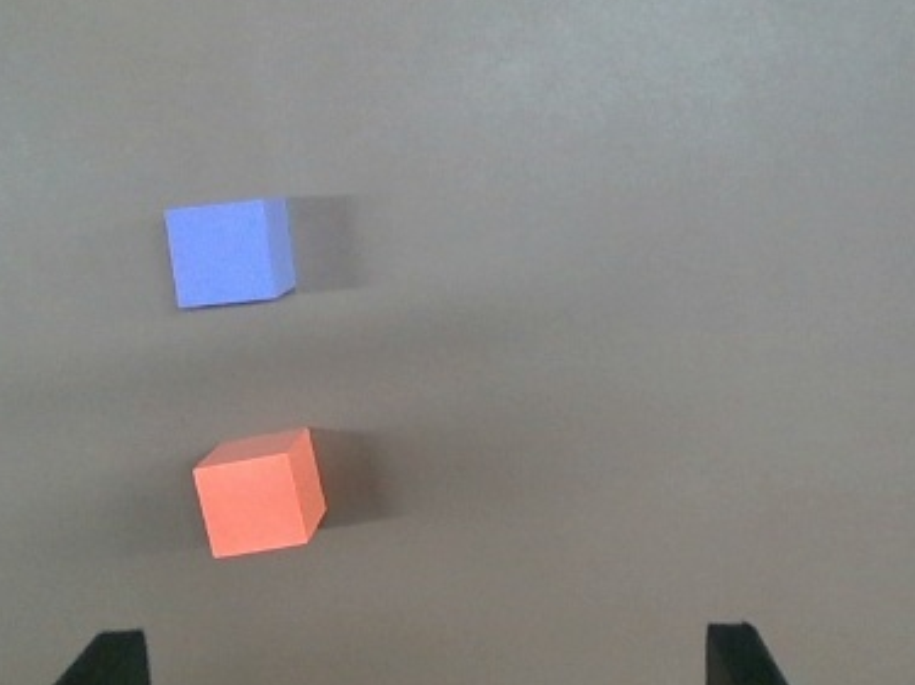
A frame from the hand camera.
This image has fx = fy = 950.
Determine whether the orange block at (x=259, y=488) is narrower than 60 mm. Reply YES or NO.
NO
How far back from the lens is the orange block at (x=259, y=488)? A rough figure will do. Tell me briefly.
Close to 592 mm.
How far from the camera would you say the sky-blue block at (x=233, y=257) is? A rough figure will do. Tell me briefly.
It's roughly 571 mm from the lens.
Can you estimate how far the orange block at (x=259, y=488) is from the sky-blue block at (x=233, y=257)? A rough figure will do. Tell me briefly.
About 147 mm apart.
